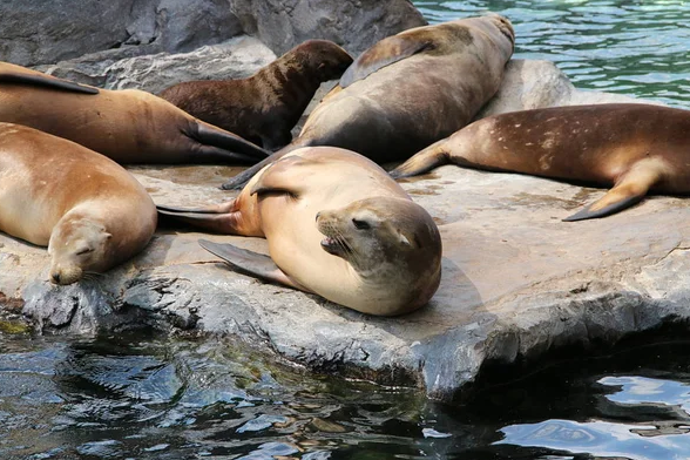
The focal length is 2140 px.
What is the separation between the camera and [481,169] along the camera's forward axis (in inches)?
518

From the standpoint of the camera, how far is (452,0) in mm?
30129

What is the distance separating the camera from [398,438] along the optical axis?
23.1 ft

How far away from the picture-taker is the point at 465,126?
1474 cm

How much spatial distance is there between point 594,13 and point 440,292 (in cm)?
1950

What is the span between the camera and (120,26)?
1838 cm

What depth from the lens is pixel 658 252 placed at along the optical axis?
9.20m

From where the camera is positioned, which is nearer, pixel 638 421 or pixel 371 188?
pixel 638 421

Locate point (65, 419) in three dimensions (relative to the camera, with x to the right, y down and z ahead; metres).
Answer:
(-0.96, 0.65, 7.31)

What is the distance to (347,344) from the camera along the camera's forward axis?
8.01 meters

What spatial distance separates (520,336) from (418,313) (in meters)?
0.47

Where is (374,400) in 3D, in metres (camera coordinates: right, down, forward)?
(0.11, 0.61, 7.64)

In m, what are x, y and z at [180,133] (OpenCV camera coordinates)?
(-1.04, -0.61, 13.54)

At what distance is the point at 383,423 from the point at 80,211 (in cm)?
273

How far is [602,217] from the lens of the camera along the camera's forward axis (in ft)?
34.3

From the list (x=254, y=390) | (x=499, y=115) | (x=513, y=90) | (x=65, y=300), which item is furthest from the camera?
(x=513, y=90)

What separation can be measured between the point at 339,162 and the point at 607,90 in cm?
1096

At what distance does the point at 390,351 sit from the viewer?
7.88 metres

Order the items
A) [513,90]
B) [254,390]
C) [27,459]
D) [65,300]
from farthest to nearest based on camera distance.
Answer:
1. [513,90]
2. [65,300]
3. [254,390]
4. [27,459]

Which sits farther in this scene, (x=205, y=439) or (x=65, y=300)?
(x=65, y=300)

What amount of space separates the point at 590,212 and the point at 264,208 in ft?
5.93

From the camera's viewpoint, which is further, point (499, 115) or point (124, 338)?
point (499, 115)

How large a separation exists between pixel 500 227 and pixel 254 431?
3.16 meters
